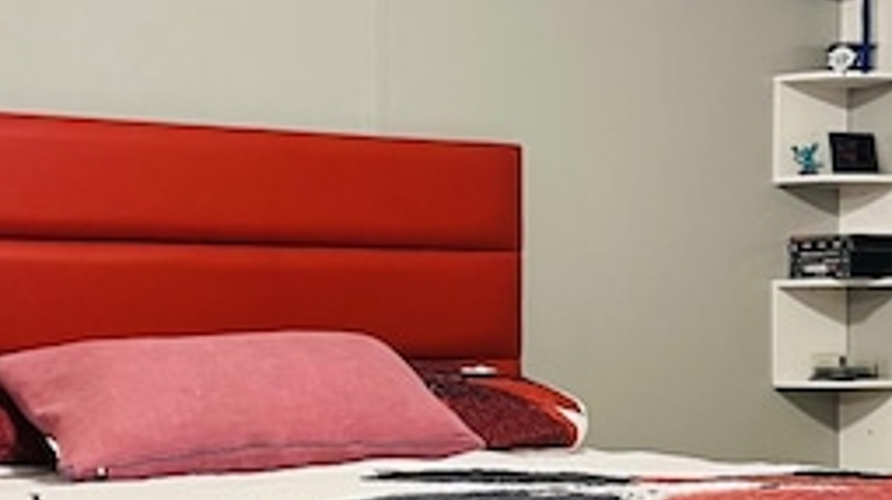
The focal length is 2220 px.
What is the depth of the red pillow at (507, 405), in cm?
367.0
